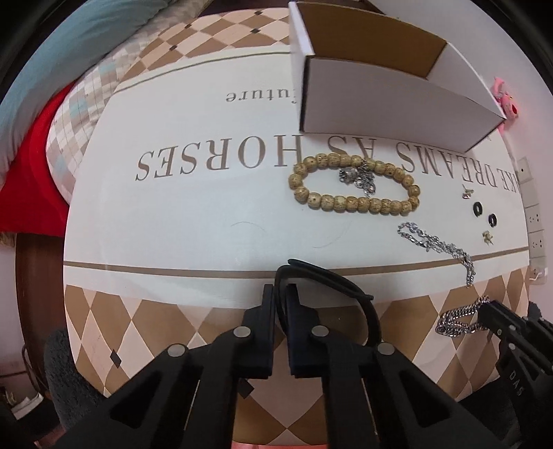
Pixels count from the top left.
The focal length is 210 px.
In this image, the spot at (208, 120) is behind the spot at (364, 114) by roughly 1.2 in.
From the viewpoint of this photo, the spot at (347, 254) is 5.3 in away.
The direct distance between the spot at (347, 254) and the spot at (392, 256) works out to 1.3 in.
